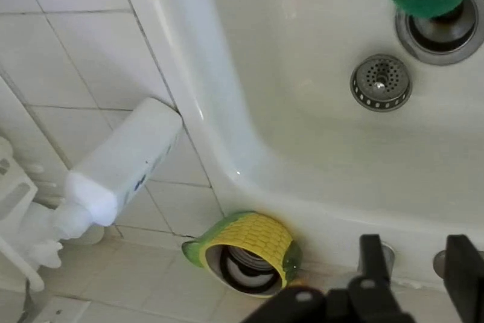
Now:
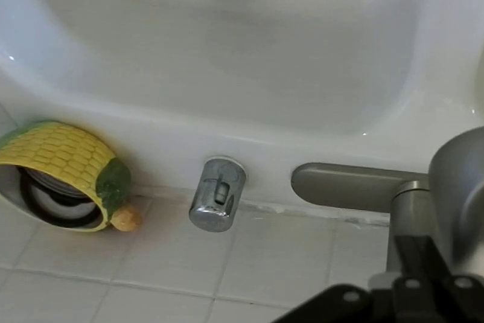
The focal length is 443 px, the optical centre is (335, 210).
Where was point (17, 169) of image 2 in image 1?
[223, 248]
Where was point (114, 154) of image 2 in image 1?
[292, 238]
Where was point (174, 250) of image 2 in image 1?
hidden
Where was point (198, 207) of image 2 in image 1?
hidden
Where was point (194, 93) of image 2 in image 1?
[359, 192]
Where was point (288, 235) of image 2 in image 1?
[426, 309]
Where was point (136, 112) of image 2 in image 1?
[317, 207]
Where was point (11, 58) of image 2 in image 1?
[235, 168]
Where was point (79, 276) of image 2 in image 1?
out of view
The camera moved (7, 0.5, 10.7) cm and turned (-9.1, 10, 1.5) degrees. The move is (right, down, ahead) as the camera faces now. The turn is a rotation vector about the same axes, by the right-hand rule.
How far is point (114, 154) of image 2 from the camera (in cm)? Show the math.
Same point in image 1: (292, 238)
Lens distortion: small
With the camera's turn undone = (292, 238) rotated by (9.1, -10, -1.5) degrees = (211, 169)
Shift in x = 211 - 114 = 97 px
Pixels from centre = 211 - 335 = -124 px
Depth = (focal length × move right - pixels from centre × move ahead) / shift = (443 × 7 - (-124) × 10.7) / 97 = (3101 - (-1326.8)) / 97 = 4427.8 / 97 = 45.6 cm
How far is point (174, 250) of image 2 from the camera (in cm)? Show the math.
Same point in image 1: hidden, so can't triangulate
Depth by eye ≈ 48.9 cm
